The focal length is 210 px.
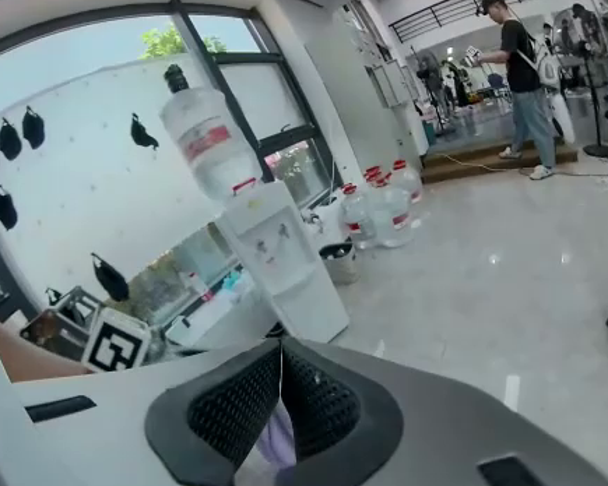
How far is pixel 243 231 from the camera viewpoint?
752 mm

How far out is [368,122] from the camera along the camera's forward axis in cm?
175.2

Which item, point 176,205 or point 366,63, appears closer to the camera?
point 176,205

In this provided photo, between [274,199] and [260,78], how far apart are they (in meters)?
1.561

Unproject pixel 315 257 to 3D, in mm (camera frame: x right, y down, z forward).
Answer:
(50, 65, 927)

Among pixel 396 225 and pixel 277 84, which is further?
pixel 277 84

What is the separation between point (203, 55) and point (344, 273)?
1898 millimetres

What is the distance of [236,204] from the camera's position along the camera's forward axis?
0.725 meters

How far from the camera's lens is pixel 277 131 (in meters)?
1.698

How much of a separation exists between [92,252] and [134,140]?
2.253 ft

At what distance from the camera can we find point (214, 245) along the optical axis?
4.431ft

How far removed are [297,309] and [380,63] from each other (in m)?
2.221

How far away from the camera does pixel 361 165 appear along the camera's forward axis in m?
2.030

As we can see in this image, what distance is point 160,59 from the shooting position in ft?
3.225

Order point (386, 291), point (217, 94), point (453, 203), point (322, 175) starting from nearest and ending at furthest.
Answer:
1. point (217, 94)
2. point (386, 291)
3. point (453, 203)
4. point (322, 175)

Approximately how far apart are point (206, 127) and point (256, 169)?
25.2 centimetres

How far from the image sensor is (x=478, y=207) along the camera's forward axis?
57.53 inches

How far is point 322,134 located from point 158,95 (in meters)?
1.539

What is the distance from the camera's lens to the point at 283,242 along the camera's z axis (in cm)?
84.2

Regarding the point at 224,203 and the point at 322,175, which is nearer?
the point at 224,203

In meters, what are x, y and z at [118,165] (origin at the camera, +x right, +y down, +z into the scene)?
(-1.031, -0.436, 0.883)

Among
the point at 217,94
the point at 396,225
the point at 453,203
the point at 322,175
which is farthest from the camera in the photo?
the point at 322,175

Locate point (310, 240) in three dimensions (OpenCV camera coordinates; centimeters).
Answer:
(3.1, -0.9, 90.6)
